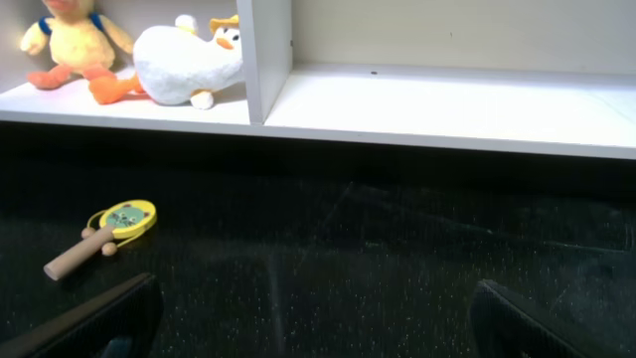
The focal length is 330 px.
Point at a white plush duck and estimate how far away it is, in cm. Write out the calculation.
Position in the image: (189, 68)
Opposite edges: (167, 105), (168, 27)
Apparent span = √((168 − 167)² + (105 − 27)²) = 78 px
Real span ≈ 7.5 cm
Distance = focal length × real span ÷ apparent span = 330 × 7.5 ÷ 78 = 31.7 cm
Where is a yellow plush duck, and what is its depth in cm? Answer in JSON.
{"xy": [76, 30], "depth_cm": 37.4}
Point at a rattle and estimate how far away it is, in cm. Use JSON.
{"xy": [129, 219], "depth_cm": 31.7}
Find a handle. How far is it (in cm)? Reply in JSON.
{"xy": [70, 260], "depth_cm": 27.2}
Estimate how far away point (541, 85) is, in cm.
39.7
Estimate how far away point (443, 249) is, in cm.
30.5
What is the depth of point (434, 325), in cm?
24.5
